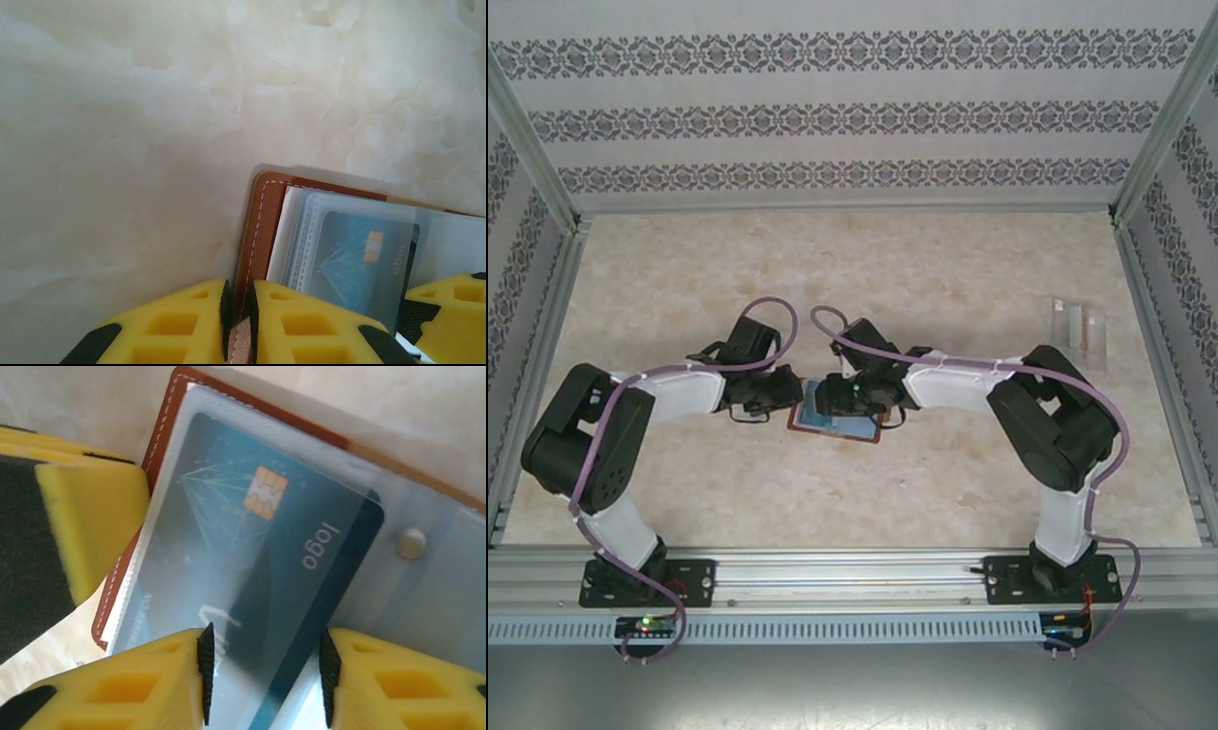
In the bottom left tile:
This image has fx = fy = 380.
Straight-line distance, gripper fingertips to the blue credit card located at x=246, y=530 (cm)?
3 centimeters.
